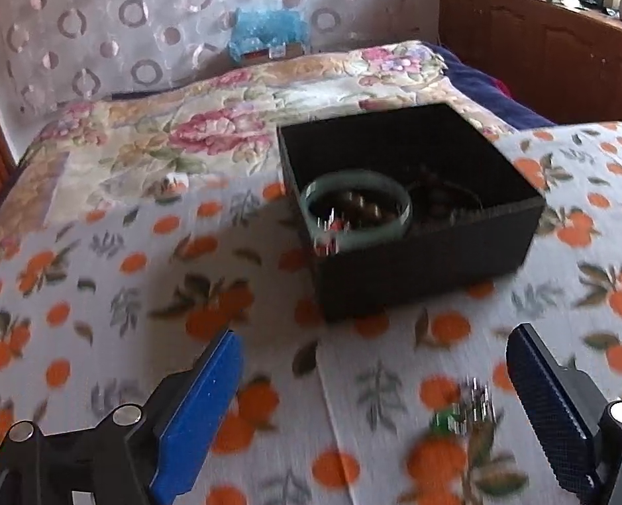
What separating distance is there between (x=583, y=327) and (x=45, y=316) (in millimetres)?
344

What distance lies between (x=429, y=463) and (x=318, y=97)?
1097 millimetres

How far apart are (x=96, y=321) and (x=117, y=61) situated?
6.382 ft

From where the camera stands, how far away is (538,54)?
1365 mm

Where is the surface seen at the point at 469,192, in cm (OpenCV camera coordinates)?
(10.6, -4.0, 25.6)

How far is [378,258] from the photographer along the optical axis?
187 millimetres

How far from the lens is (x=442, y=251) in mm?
194

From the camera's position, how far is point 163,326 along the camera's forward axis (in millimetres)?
229

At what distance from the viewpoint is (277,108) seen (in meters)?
1.086

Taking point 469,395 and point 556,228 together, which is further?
point 556,228

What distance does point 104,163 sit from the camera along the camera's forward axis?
975mm

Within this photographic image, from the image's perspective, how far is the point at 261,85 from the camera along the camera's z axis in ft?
3.979

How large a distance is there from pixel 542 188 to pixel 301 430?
0.827 feet

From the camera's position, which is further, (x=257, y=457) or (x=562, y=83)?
(x=562, y=83)

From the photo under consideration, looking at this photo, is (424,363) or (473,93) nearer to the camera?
(424,363)

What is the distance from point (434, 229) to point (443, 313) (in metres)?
0.057

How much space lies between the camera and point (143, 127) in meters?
1.104

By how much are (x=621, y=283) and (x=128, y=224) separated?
357 mm

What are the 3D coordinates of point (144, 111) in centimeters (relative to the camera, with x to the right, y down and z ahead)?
(-54.9, -43.6, 117.9)

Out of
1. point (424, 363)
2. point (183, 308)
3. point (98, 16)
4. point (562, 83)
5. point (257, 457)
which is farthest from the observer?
point (98, 16)

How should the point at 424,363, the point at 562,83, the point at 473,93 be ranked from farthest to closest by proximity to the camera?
the point at 562,83 → the point at 473,93 → the point at 424,363

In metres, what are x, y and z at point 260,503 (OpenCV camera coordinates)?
(-0.026, 0.110, 0.155)

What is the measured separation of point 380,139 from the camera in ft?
0.919
